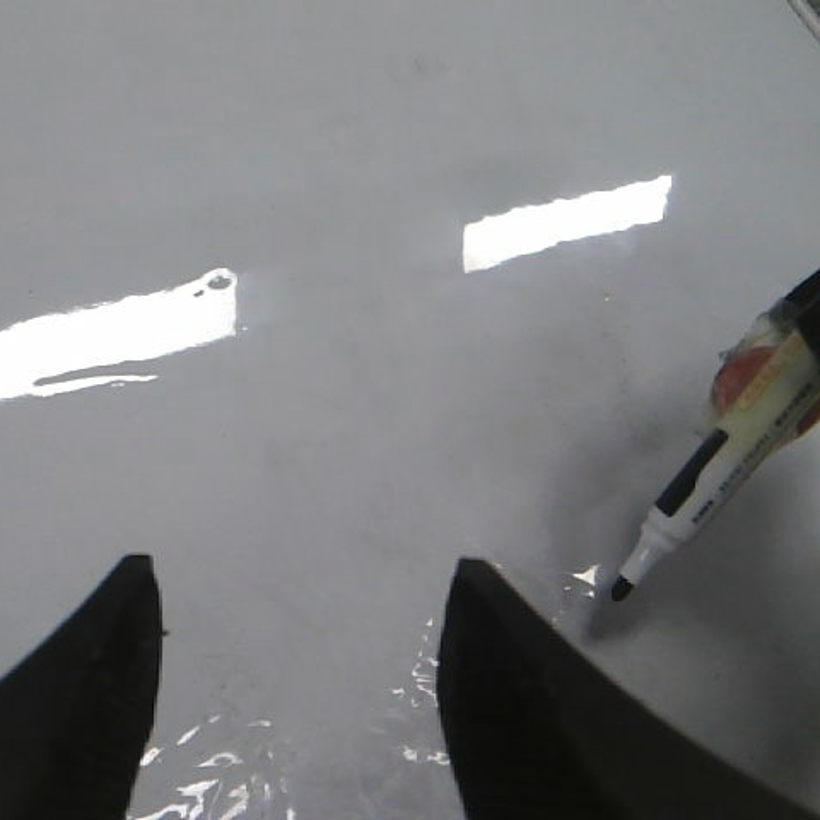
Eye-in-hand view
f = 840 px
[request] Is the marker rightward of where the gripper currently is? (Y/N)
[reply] Y.
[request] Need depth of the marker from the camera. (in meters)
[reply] 0.231 metres.
